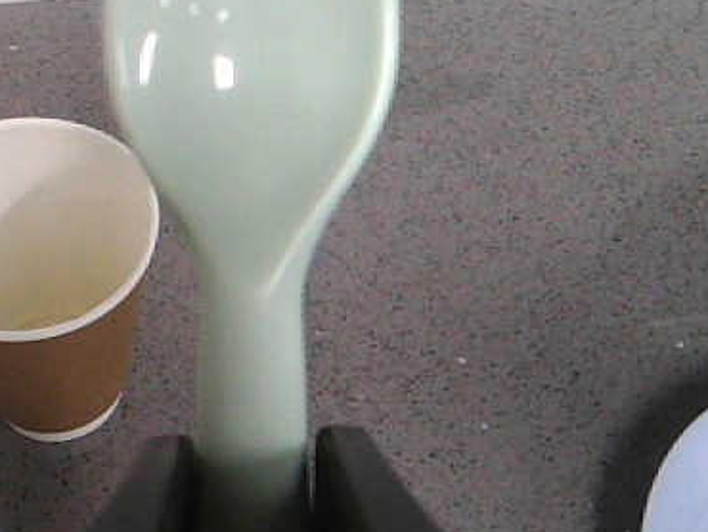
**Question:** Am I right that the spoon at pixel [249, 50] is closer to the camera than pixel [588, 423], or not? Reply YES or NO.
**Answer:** YES.

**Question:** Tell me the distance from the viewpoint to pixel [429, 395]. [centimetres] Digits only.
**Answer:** 44.1

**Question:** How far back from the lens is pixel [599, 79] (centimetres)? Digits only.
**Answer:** 57.0

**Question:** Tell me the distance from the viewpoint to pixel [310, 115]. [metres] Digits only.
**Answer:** 0.117

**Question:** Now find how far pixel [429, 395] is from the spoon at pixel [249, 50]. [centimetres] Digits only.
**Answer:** 33.8

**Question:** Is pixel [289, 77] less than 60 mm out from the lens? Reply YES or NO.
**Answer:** NO.

